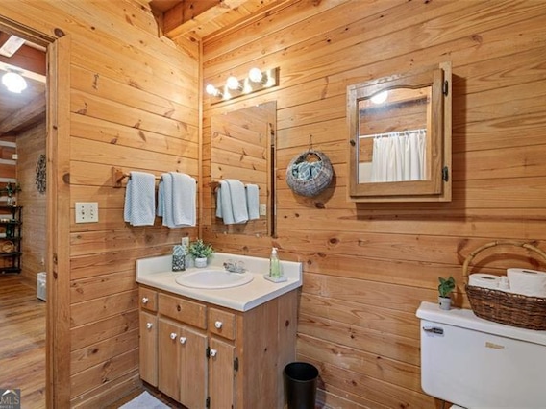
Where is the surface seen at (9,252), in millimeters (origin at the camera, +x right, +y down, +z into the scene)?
(-4627, 851, 4942)

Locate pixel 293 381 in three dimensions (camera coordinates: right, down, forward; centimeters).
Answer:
(11, 97, 157)

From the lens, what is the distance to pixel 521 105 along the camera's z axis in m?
1.27

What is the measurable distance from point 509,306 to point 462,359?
0.97 feet

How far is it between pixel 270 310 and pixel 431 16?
1.73m

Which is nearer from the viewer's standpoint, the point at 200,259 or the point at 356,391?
the point at 356,391

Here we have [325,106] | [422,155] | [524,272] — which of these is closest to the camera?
[524,272]

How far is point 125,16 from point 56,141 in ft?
3.14

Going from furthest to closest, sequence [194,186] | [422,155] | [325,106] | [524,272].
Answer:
[194,186] > [325,106] > [422,155] > [524,272]

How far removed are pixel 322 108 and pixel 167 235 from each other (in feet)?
4.64

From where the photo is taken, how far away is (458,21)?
1.40 meters

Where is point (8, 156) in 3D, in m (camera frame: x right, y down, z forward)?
(-4.78, -0.86, 5.09)

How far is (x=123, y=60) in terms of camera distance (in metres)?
1.85

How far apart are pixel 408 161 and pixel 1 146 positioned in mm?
6599

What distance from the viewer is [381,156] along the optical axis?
1.53m

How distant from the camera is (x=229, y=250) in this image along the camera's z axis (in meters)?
2.18

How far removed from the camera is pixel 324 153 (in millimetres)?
1748

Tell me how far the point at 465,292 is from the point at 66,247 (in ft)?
6.78

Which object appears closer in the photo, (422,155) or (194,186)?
(422,155)

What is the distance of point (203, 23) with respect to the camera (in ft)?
6.39

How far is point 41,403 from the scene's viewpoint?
69.3 inches

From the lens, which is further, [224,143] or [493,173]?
[224,143]

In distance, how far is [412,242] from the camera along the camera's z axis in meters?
1.49
